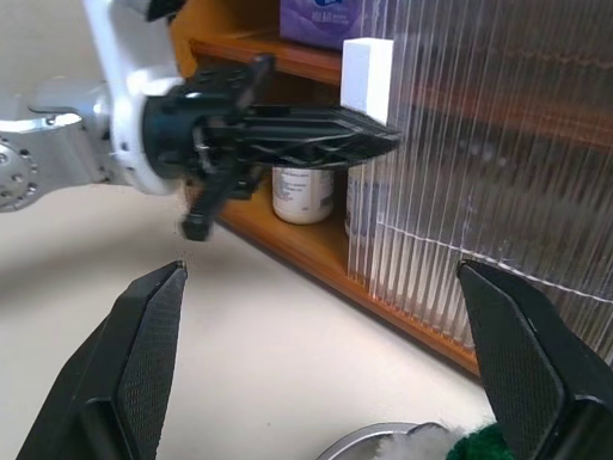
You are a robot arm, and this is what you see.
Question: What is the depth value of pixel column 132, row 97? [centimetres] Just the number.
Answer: 21.3

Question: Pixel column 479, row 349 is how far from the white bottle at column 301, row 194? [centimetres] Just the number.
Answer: 31.0

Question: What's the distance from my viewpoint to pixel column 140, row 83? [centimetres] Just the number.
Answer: 21.5

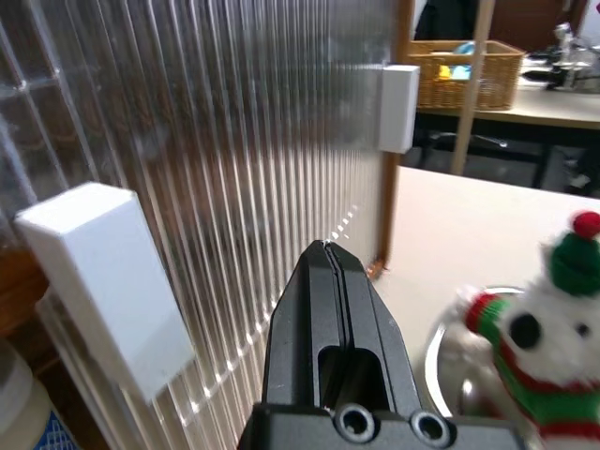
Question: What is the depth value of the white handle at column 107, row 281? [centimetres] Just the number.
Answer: 8.1

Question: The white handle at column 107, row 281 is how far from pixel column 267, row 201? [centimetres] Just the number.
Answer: 9.2

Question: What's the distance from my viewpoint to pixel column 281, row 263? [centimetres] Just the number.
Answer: 18.5

